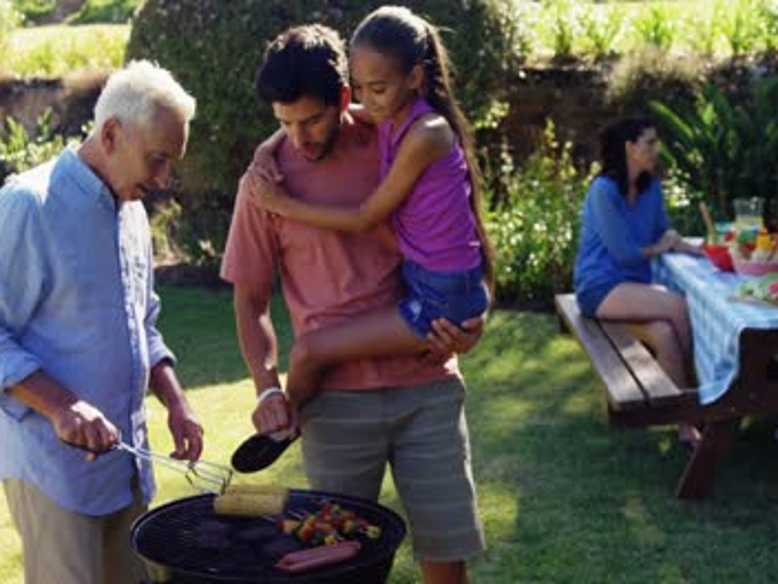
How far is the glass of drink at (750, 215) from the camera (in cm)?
702.9
